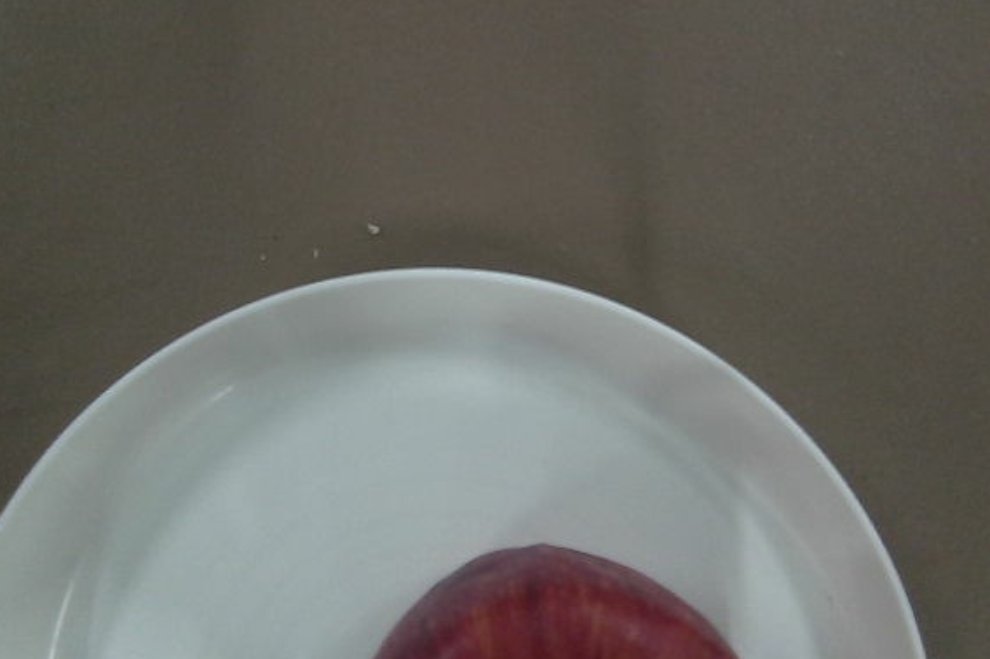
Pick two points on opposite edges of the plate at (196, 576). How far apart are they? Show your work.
Physical span ~ 15.9 cm
Opposite edges: (9, 507), (860, 507)
Span in the image = 860 - 9 = 851 px
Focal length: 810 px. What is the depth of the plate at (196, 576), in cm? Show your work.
Depth = focal length * physical span / span in the image = 810 * 15.9 / 851 = 15.1 cm
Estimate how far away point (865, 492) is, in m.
0.167
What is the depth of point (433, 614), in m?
0.120
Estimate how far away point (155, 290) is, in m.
0.172
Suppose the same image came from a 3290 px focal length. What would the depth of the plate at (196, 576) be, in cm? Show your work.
Depth = focal length * physical span / span in the image = 3290 * 15.9 / 851 = 61.5 cm
